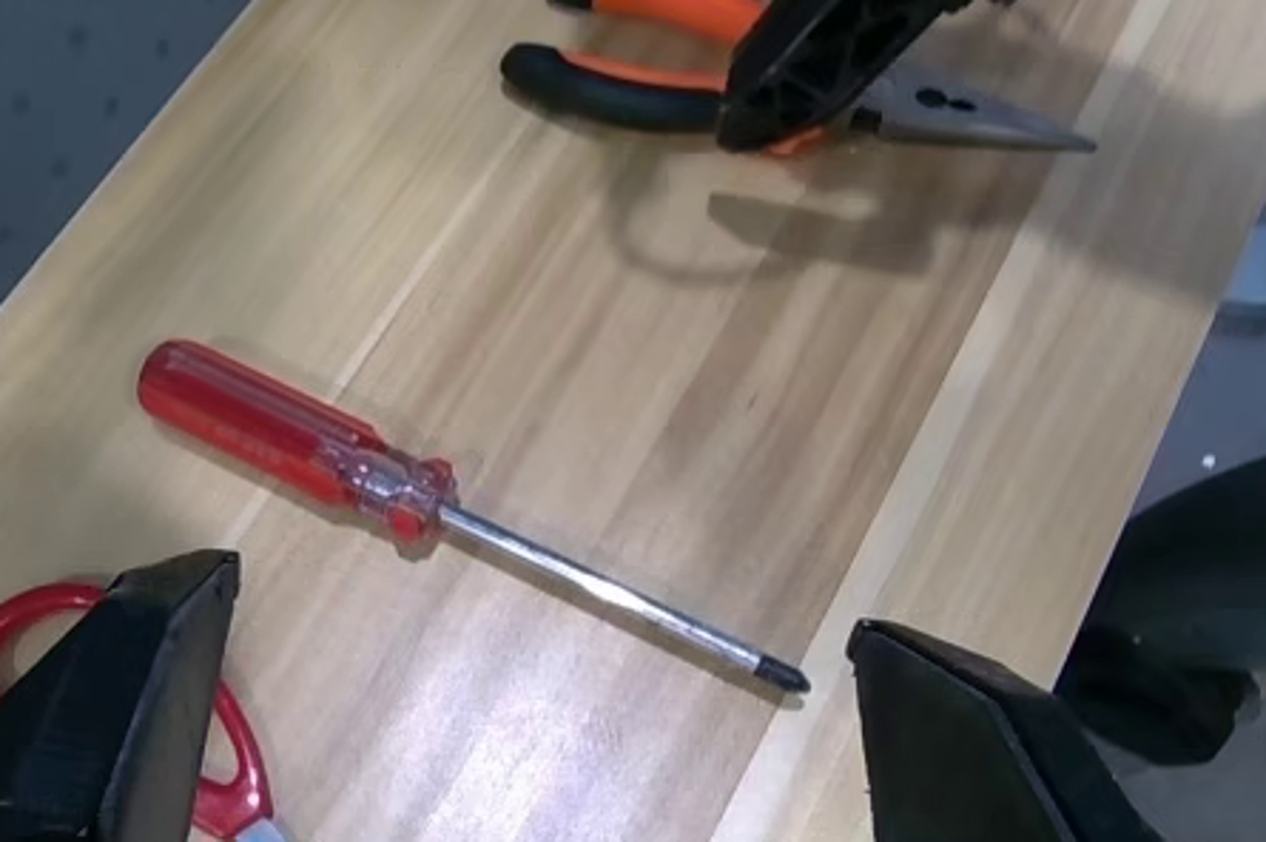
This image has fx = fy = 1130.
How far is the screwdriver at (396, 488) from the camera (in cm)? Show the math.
Real span ≈ 18.0 cm
Opposite edges: (143, 365), (806, 688)
Span in pixels = √((806 − 143)² + (688 − 365)²) = 737 px
Distance = focal length × real span / span in pixels = 1130 × 18.0 / 737 = 27.6 cm
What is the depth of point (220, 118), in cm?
33.9
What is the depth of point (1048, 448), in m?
0.265
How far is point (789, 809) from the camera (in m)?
0.247
